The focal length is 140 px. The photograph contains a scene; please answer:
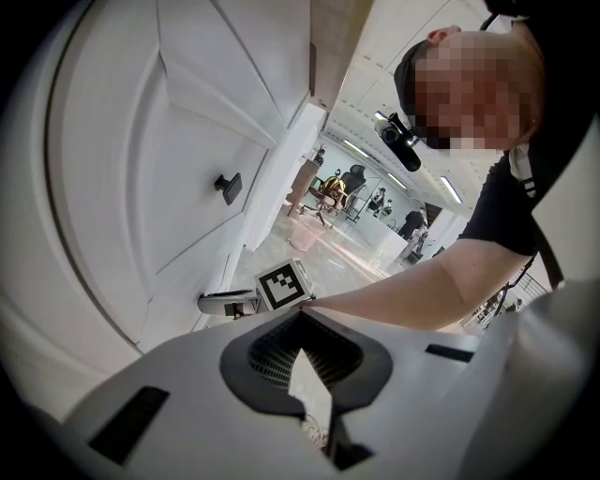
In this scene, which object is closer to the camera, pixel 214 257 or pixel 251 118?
pixel 251 118

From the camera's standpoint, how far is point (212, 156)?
0.10m

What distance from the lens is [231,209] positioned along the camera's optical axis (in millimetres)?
205

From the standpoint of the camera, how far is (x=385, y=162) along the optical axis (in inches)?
192.23

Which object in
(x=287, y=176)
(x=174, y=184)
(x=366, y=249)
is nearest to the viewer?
(x=174, y=184)

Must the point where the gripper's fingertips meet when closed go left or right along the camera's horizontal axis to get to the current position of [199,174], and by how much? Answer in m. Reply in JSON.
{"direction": "left", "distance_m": 0.090}

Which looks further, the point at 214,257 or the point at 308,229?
the point at 308,229

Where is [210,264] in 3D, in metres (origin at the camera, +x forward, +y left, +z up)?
(0.203, 0.145, -0.042)

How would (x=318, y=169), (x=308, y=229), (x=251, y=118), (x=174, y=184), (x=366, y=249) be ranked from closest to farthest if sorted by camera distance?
1. (x=174, y=184)
2. (x=251, y=118)
3. (x=308, y=229)
4. (x=318, y=169)
5. (x=366, y=249)

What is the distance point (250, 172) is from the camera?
20.6 centimetres

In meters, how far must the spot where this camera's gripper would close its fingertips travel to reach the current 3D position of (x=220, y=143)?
0.15

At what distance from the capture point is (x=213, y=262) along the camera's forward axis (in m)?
0.21

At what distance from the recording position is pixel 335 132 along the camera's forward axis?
4.80 metres

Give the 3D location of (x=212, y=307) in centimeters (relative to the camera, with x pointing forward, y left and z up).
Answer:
(20.1, 14.8, -11.4)

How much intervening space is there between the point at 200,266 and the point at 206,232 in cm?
5.1

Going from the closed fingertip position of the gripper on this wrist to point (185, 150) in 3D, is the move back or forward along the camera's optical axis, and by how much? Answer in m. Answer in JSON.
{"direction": "back", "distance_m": 0.042}

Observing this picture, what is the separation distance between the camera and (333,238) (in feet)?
7.04

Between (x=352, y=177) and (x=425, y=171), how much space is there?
379.9cm

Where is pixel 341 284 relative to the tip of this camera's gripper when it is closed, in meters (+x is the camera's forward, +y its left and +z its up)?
(1.087, -0.357, -0.352)

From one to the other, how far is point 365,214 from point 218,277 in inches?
180.87

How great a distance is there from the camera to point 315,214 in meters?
2.58

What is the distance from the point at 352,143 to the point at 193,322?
20.923ft

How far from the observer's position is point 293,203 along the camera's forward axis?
1.84 metres

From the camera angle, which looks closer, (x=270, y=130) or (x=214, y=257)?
(x=270, y=130)

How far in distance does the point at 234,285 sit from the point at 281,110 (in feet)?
2.42

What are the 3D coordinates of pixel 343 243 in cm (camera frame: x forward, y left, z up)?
(222.5, -69.3, -6.8)

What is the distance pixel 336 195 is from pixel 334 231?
696 millimetres
